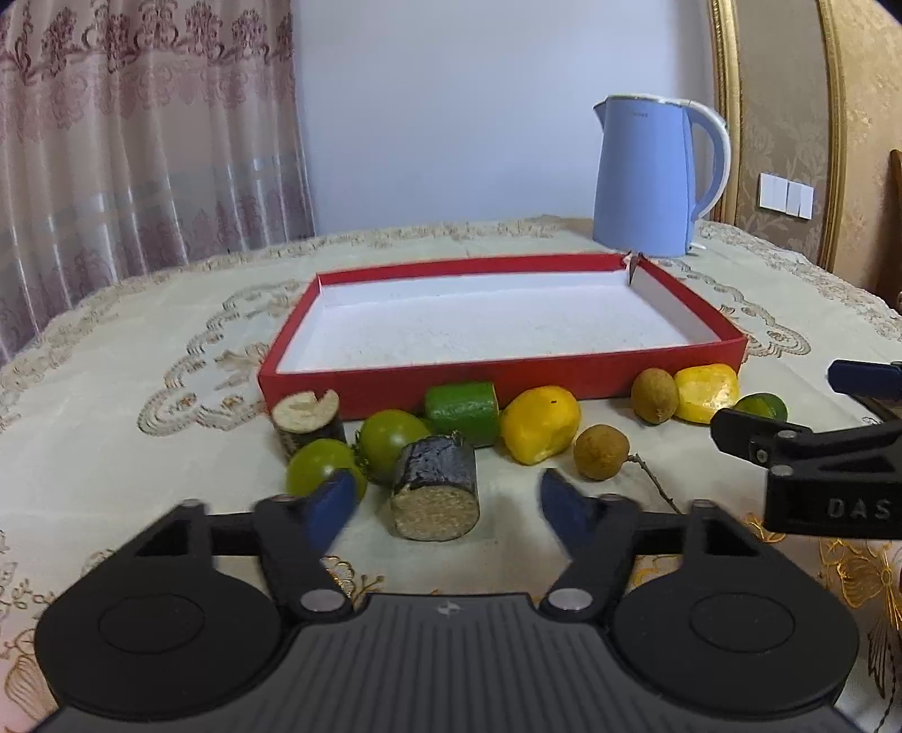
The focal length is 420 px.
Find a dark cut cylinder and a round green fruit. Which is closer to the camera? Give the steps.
Dark cut cylinder: pixel (433, 494), depth ≈ 15.0 cm
Round green fruit: pixel (387, 431), depth ≈ 18.3 cm
Compare the depths: 15.0 < 18.3
Closer to the camera: dark cut cylinder
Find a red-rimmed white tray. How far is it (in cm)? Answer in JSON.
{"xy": [377, 337], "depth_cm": 31.9}
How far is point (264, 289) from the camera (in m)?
0.452
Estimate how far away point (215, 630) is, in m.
0.047
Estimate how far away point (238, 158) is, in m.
1.005
